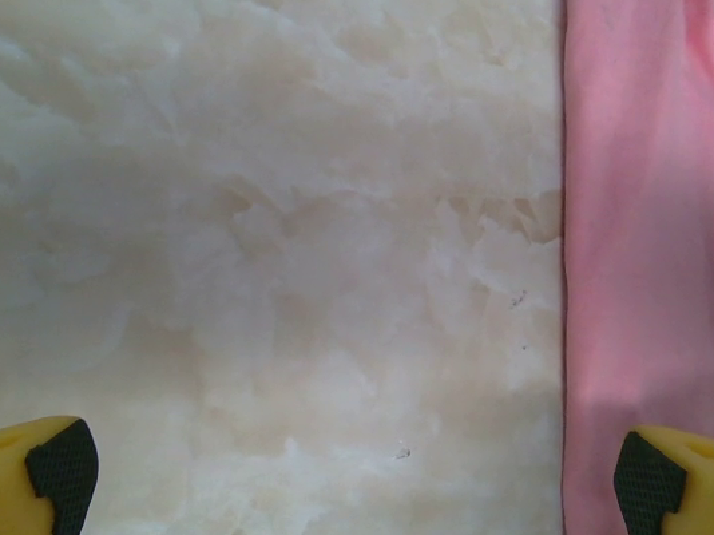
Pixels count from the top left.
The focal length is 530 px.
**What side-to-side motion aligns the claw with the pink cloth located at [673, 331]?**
right: 6.1 in

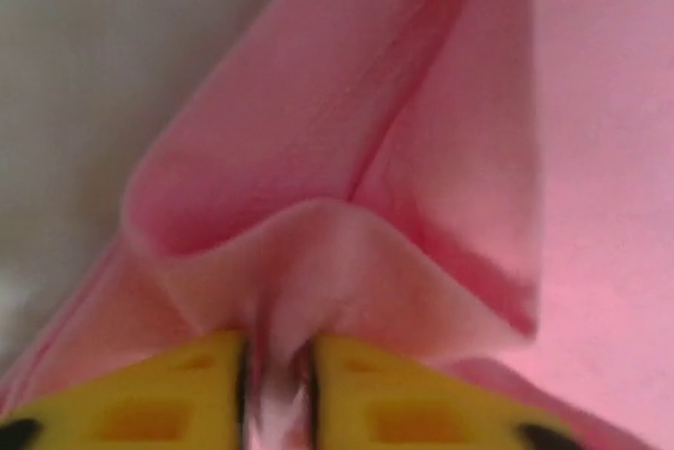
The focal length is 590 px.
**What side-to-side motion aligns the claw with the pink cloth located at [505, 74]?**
right: 1.3 in

